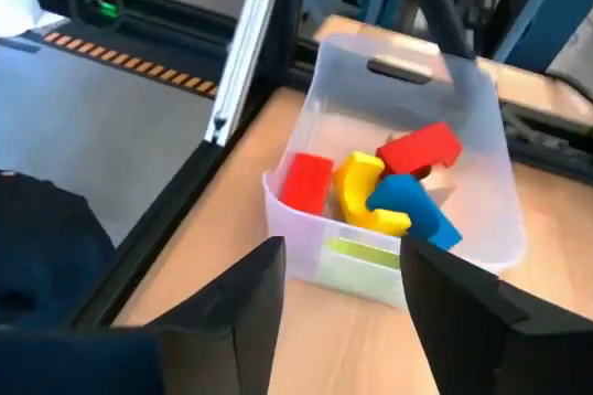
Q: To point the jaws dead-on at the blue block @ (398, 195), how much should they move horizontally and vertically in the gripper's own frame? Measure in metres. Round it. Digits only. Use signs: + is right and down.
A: 0.05, 0.03
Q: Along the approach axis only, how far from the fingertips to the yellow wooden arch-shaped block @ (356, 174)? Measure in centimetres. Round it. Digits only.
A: 15
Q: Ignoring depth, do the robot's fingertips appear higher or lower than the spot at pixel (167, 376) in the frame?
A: higher
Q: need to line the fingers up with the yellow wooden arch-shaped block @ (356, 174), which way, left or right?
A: right
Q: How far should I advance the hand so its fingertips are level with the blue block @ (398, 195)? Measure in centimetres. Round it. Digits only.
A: 13
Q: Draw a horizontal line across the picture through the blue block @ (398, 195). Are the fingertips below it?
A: yes
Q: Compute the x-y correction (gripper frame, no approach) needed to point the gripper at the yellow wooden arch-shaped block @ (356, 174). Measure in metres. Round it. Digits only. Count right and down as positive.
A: 0.03, 0.02
